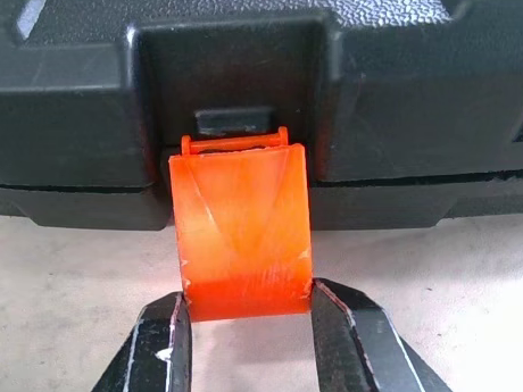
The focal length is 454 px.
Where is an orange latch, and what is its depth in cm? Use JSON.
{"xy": [239, 227], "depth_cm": 8.8}
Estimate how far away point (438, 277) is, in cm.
11.6
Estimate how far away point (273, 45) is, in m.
0.077
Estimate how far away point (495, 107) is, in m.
0.075
